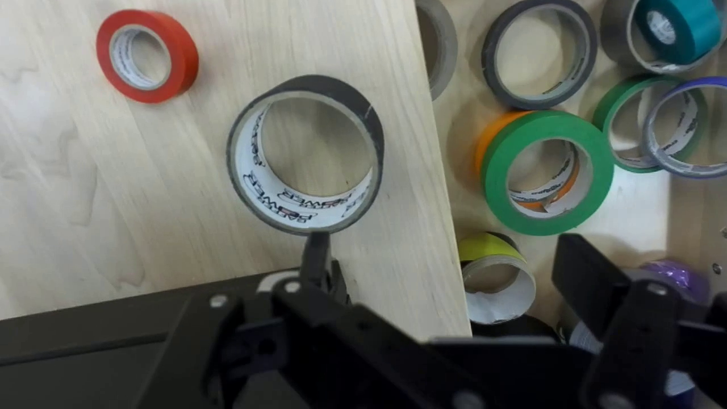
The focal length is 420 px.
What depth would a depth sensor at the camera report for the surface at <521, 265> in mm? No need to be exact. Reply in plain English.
413 millimeters.
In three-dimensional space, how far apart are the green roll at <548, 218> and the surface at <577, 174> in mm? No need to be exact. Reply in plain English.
It's about 54 millimeters.
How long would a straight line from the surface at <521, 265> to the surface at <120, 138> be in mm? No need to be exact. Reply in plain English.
Approximately 362 millimeters.
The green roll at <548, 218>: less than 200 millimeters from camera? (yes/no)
No.
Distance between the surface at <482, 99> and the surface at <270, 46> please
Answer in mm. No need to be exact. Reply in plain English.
Around 231 millimeters, point to point.
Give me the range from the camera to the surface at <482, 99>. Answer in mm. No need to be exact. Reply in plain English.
407 millimeters or so.
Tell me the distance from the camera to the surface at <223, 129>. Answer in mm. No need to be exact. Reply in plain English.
Estimated at 275 millimeters.
